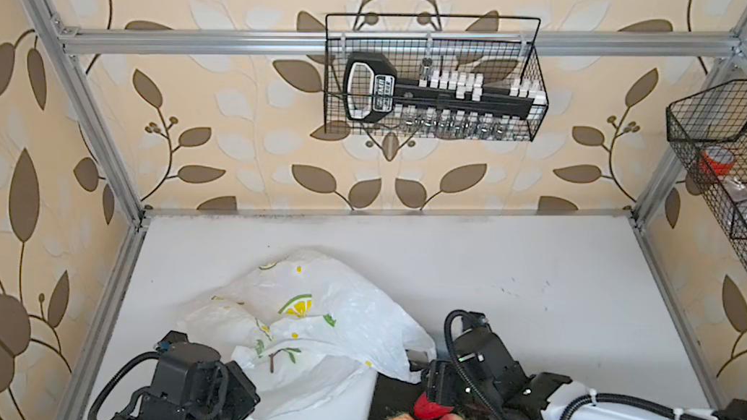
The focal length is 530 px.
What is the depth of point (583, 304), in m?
1.066
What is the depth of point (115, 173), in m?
1.156
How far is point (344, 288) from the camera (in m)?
0.926
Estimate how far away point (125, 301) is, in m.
1.085
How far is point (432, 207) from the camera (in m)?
1.258
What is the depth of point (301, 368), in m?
0.981
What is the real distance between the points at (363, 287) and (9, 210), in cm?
58.1
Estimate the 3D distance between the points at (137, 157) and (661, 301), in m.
1.139
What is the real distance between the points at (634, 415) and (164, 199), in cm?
105.6
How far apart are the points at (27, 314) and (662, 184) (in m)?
1.288
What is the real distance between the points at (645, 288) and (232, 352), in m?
0.859
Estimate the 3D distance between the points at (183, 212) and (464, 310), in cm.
74.9
